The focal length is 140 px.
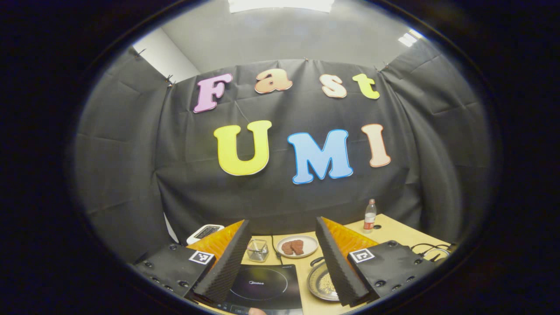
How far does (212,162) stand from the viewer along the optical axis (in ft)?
2.41

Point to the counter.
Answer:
(396, 234)

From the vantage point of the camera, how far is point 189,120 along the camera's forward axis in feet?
2.51

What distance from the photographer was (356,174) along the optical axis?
72.5 centimetres

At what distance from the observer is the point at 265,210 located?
73.1 centimetres

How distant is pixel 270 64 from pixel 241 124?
653mm

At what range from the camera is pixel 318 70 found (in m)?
0.87

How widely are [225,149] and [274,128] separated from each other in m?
0.31

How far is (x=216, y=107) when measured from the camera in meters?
0.79

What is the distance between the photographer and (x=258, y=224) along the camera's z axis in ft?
2.41

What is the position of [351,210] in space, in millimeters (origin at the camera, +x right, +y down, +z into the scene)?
(439, 355, 726)

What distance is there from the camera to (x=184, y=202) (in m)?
0.72

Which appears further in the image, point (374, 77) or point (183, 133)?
point (374, 77)

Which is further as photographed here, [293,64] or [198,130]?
[293,64]

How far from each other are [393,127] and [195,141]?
4.604 feet

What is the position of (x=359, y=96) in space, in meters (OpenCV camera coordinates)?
(0.593, -0.528, 0.825)

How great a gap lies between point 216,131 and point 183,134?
259 mm
